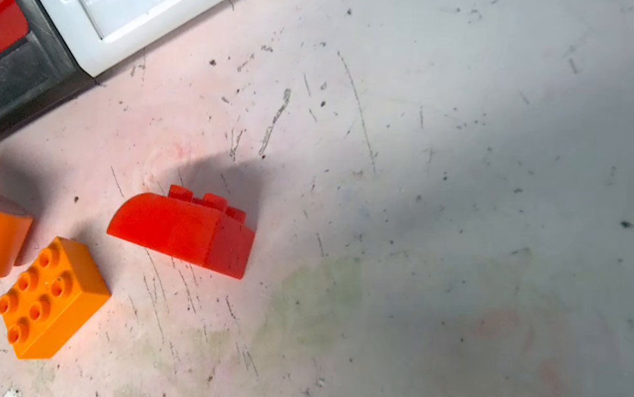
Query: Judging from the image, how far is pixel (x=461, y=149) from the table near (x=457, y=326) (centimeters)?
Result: 5.5 cm
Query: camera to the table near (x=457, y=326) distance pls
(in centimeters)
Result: 14.9 cm
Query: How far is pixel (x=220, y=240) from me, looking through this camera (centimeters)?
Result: 15.1 cm
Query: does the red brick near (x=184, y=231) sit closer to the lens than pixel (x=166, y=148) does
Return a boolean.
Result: true
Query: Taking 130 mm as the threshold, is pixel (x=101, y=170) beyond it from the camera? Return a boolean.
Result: true
